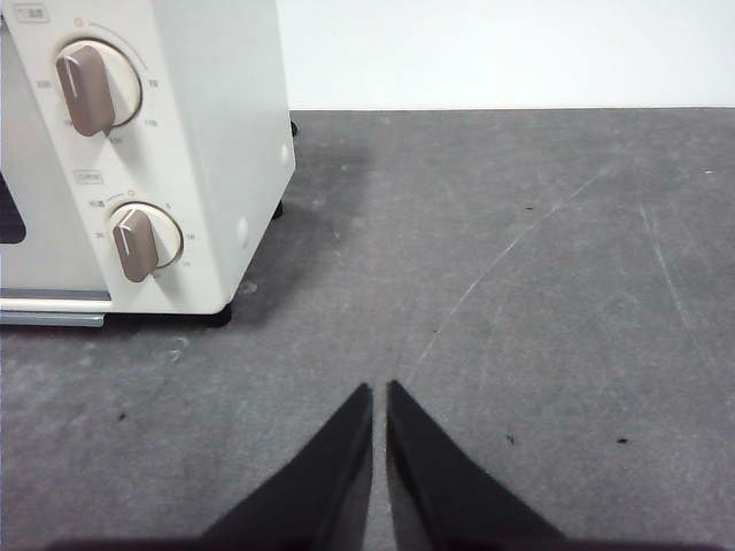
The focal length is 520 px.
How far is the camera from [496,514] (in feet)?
0.23

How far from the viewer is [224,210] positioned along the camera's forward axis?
281 mm

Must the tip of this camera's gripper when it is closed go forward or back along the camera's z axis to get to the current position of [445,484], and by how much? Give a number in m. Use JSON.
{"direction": "back", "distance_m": 0.047}

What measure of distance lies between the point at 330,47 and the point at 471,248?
395mm

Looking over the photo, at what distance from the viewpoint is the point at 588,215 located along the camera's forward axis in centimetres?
44.0

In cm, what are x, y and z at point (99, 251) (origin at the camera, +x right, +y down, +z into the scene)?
(-14.5, -1.2, 27.2)

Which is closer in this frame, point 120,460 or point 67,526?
point 67,526

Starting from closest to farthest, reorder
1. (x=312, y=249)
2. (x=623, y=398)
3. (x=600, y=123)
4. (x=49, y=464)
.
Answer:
1. (x=49, y=464)
2. (x=623, y=398)
3. (x=312, y=249)
4. (x=600, y=123)

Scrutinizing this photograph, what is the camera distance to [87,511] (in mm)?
223

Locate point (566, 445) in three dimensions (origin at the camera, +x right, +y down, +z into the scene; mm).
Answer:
(90, 82, 247)

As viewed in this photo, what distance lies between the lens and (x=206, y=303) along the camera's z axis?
29.0cm

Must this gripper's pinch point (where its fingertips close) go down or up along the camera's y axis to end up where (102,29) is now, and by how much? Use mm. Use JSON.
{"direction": "up", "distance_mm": 128}

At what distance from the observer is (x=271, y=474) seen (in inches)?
9.35

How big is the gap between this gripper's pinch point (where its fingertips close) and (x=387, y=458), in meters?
0.02

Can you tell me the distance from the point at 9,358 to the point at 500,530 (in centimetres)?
33.2

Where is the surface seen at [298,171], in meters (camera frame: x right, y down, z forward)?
(-0.081, -0.105, 0.531)

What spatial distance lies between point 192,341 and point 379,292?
12.4cm

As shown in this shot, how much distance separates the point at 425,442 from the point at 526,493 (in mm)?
162

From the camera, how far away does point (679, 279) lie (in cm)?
36.0

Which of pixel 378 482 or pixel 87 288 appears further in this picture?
pixel 87 288

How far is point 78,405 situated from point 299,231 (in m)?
0.21

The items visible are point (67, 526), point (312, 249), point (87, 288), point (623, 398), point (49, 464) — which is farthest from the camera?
point (312, 249)

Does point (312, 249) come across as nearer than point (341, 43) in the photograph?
Yes

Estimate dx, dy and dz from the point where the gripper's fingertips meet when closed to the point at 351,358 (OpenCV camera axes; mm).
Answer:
(-15, 20, 177)

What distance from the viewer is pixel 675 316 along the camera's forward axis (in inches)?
12.88

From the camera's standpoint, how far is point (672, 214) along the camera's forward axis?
17.35 inches

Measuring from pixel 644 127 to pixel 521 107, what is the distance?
0.500ft
